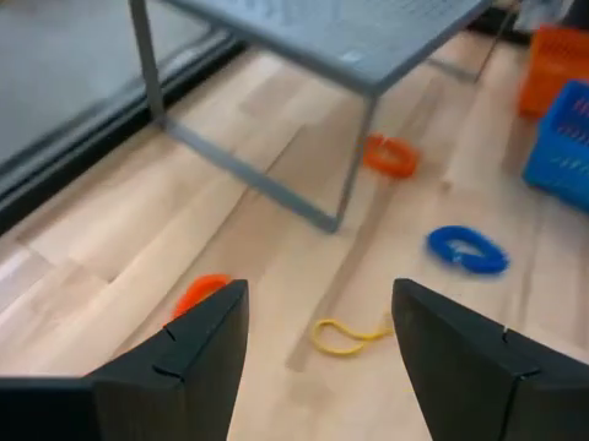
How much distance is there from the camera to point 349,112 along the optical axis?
1.391ft

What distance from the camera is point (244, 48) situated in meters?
0.488

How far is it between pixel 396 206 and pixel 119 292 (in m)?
0.227

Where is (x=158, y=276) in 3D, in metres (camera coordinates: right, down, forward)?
(-0.096, 0.040, 0.280)

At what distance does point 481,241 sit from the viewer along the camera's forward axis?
0.312 metres

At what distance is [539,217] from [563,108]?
13.4 cm

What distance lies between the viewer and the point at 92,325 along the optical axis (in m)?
0.253

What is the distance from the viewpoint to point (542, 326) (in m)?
0.278

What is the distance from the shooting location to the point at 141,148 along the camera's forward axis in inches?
14.33

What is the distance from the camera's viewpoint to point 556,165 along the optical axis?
0.345m

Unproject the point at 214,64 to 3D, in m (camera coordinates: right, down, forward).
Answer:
(-0.091, -0.176, 0.445)

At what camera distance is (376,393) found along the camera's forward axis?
9.45 inches

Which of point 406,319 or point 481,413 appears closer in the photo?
point 481,413

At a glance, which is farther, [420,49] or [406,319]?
[420,49]

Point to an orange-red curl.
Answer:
(200, 292)

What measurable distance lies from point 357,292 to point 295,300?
0.150ft

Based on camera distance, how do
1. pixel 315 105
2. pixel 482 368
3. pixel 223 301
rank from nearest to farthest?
pixel 482 368
pixel 223 301
pixel 315 105

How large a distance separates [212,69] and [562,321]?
1.331 feet
